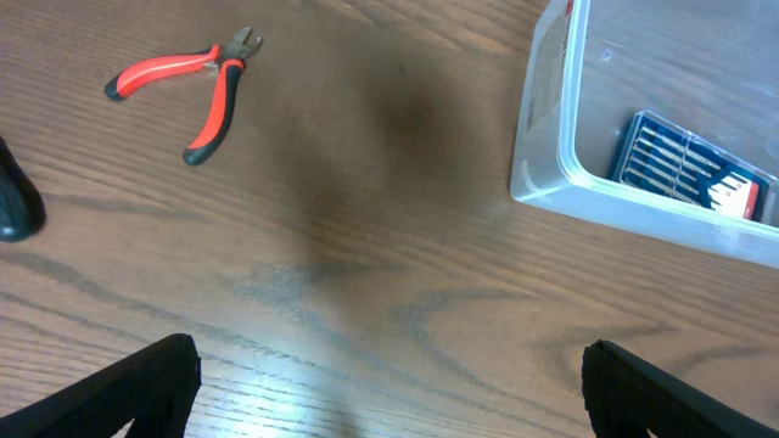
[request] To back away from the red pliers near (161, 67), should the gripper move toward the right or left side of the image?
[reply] Right
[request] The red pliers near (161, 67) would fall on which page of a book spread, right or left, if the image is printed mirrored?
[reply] Right
